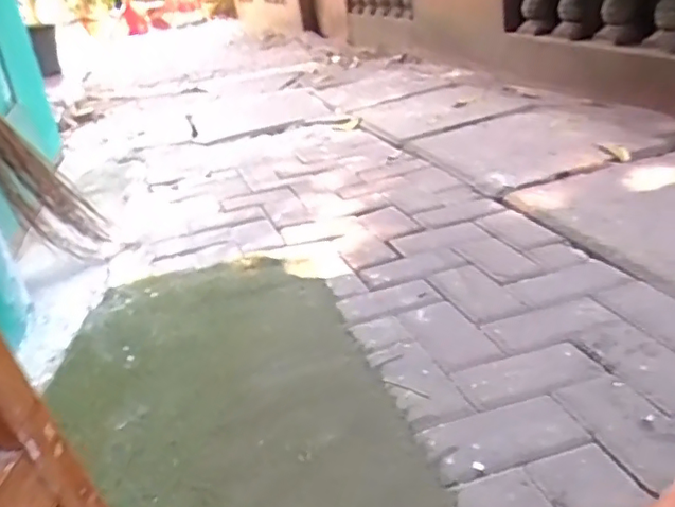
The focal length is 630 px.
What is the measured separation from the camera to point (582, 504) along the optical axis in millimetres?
718

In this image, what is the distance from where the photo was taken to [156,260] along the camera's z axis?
5.326ft

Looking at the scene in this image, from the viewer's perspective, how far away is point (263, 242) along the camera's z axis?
1608 millimetres

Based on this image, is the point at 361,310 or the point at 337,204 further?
the point at 337,204

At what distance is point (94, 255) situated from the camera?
5.608ft

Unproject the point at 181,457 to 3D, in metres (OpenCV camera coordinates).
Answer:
(-0.214, 0.280, 0.845)

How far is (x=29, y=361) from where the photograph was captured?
1.15 metres

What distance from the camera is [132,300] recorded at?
1.33 meters

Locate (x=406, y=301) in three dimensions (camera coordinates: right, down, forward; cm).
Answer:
(13.0, 9.2, 120.3)

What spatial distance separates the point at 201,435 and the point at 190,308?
434mm

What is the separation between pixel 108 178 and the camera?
2.52m

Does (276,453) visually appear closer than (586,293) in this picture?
Yes

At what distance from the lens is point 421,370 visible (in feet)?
3.28

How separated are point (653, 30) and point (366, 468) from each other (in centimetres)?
204.4

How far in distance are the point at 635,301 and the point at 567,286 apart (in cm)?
12.2

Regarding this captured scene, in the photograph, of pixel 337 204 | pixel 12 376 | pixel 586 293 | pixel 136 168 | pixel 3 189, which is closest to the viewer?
pixel 12 376

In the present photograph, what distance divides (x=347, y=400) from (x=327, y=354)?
13.9 cm

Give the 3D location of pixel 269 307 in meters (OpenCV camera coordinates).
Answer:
(-0.138, 0.109, 1.267)

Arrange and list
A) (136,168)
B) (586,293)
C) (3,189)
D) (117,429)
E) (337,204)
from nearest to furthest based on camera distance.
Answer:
1. (117,429)
2. (586,293)
3. (3,189)
4. (337,204)
5. (136,168)

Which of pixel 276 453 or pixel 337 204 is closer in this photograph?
pixel 276 453

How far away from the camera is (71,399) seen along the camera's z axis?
3.269ft

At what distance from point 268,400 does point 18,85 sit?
2.17m

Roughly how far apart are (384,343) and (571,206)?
672 millimetres
